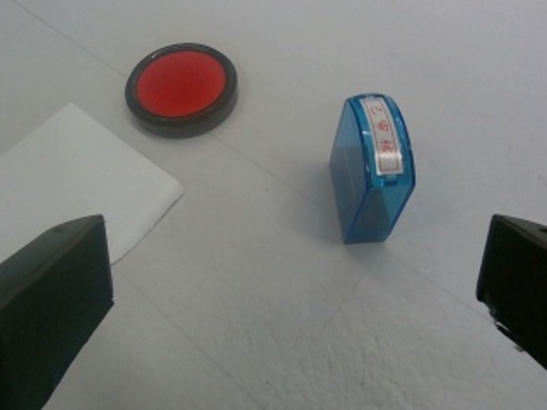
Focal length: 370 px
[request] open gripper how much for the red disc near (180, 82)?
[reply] It measures about 0.056 m.
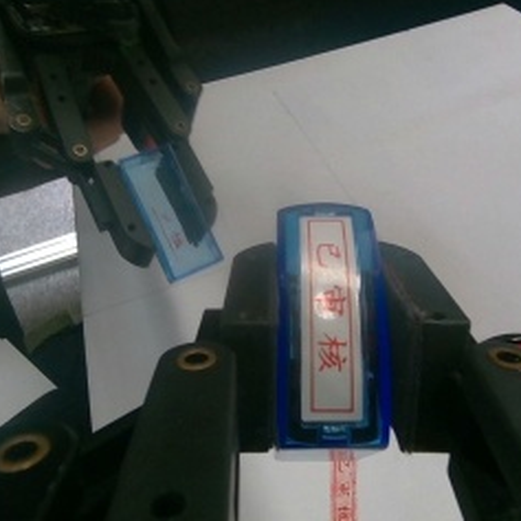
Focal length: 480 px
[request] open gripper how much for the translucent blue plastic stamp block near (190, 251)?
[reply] It measures about 0.021 m.
